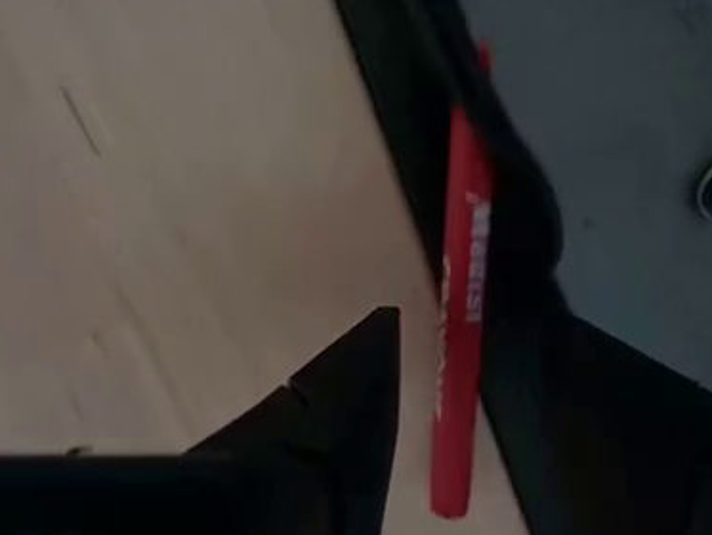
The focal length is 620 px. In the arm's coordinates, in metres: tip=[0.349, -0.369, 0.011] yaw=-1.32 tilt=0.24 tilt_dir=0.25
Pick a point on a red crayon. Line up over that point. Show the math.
Red crayon: at (460, 232)
Spot straight below the gripper: (476, 330)
Gap right in the image ≈ -0.004 m
Gap up in the image ≈ 0.018 m
Image right, in the arm's axes = (cos(yaw), sin(yaw)) = (cos(-1.32), sin(-1.32)) = (0.248, -0.969)
Image up, in the arm's axes = (-sin(yaw), cos(yaw)) = (0.969, 0.248)
Move = gap right × image right + gap up × image up = -0.004 × (0.248, -0.969) + 0.018 × (0.969, 0.248) = (0.016, 0.008) m
Goal = tip + move = (0.349, -0.369) + (0.016, 0.008) = (0.365, -0.361) m
Length of the move = √(0.016² + 0.008²) = 0.018 m
Lined up to begin with (within 0.02 m)? 0.018 < 0.02, so yes
